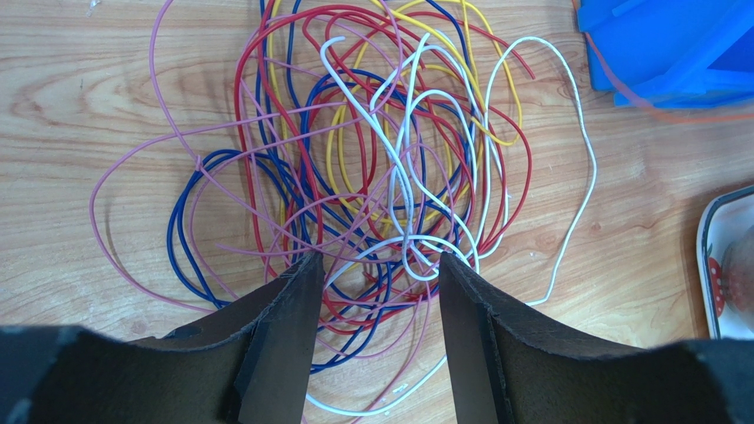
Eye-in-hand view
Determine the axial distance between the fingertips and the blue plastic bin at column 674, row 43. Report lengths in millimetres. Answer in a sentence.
To be level with the blue plastic bin at column 674, row 43, the gripper must still advance 136 mm.
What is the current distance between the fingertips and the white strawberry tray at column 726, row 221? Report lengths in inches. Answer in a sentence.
The gap from the gripper tips to the white strawberry tray at column 726, row 221 is around 13.4 in.
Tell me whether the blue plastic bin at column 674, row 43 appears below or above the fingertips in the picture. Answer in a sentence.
In the picture, the blue plastic bin at column 674, row 43 is above the fingertips.
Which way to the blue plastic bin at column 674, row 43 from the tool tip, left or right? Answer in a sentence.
Horizontally, the blue plastic bin at column 674, row 43 is offset from the gripper to the right.
